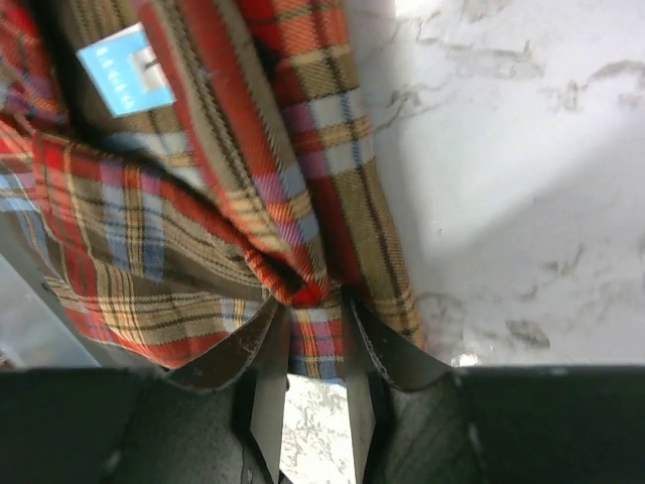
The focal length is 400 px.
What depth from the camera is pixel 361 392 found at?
0.291 feet

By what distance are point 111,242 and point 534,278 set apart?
153mm

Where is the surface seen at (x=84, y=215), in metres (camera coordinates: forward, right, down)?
(0.152, -0.092, -0.011)

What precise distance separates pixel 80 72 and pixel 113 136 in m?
0.022

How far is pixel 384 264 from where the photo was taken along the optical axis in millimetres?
126

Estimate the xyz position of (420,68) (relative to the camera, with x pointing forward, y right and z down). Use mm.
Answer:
(103, 26, -46)

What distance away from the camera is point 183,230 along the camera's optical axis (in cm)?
14.4

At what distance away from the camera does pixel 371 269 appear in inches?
4.98

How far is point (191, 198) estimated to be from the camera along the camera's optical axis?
0.442 ft

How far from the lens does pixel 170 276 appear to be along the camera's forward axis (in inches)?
6.50

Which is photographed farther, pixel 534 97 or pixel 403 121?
pixel 403 121

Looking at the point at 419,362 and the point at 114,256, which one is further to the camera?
the point at 114,256

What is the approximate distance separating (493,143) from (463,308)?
0.056 meters

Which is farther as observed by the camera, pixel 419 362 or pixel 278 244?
pixel 278 244

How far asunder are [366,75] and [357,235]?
4.6 cm

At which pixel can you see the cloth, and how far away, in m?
[203,223], 0.135 m

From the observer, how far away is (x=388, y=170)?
0.123m

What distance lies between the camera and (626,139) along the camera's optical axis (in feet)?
0.283
